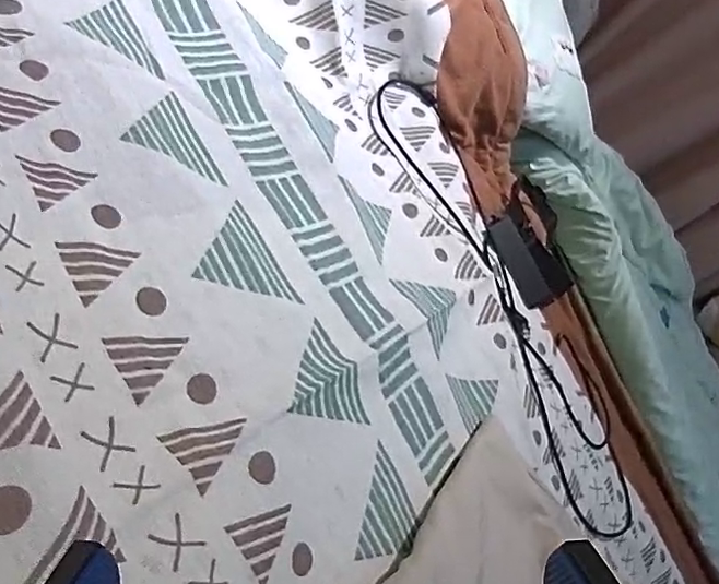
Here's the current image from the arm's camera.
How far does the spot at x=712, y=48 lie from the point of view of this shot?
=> In this image, the depth of the spot at x=712, y=48 is roughly 129.0 cm.
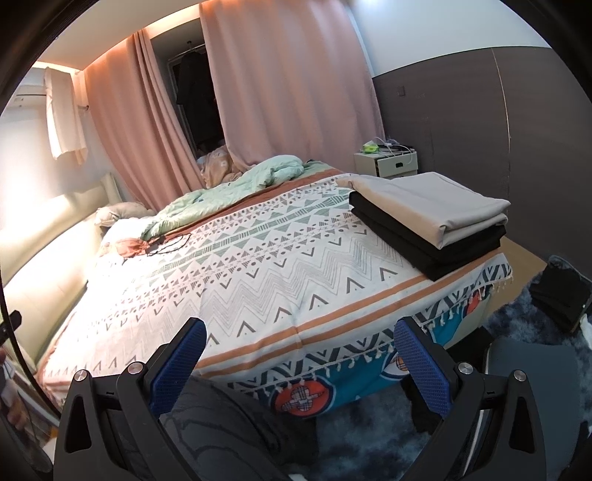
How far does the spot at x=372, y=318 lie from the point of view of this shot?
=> In this image, the depth of the spot at x=372, y=318 is roughly 42.7 cm.
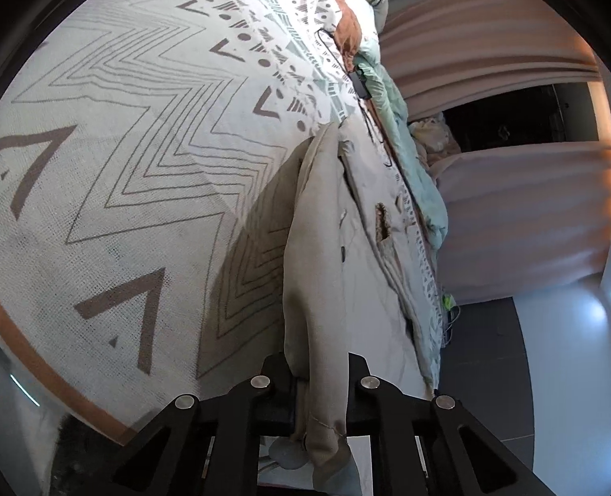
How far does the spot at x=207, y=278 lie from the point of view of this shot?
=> In this image, the depth of the spot at x=207, y=278 is roughly 11.8 cm.
